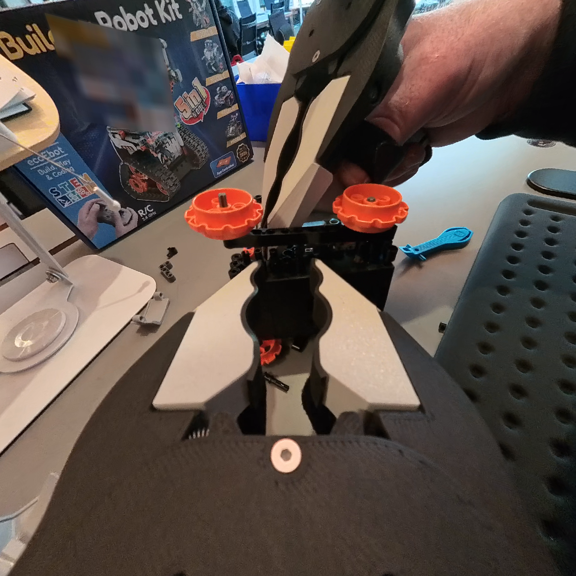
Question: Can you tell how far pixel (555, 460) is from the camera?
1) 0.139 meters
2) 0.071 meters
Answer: 1) 0.139 meters

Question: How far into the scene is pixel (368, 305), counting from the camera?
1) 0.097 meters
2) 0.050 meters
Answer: 1) 0.097 meters

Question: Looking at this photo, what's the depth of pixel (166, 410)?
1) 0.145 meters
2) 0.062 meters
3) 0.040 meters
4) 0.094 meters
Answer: 2) 0.062 meters

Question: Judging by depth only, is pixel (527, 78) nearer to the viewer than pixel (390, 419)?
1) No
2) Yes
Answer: 1) No

